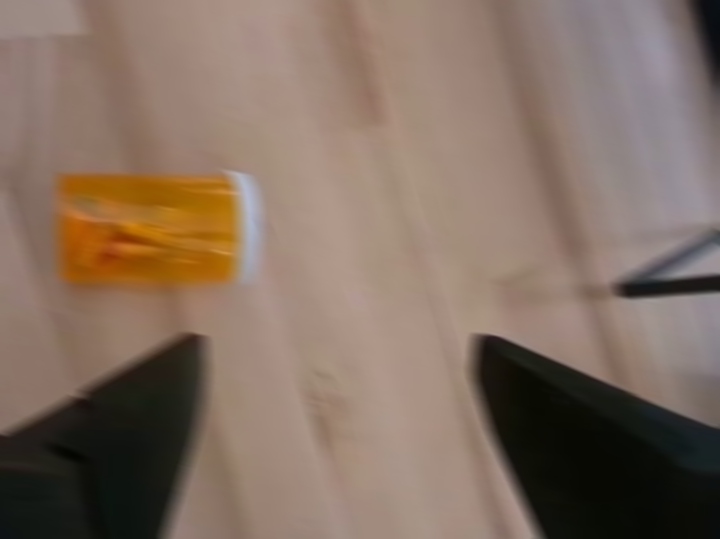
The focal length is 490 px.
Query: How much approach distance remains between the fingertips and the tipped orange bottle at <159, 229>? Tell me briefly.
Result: The axial distance from the jaws to the tipped orange bottle at <159, 229> is 7.8 cm.
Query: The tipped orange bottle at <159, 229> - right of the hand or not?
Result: no
